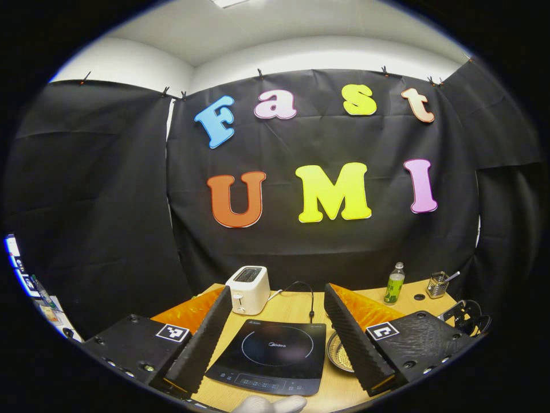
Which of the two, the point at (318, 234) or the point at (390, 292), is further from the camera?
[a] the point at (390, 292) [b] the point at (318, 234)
[b] the point at (318, 234)

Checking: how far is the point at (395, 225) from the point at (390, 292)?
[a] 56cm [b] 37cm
[b] 37cm

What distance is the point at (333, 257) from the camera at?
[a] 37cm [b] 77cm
[b] 77cm

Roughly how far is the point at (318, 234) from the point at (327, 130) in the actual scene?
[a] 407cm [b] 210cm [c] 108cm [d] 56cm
[d] 56cm

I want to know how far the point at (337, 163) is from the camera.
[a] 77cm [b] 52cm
[a] 77cm

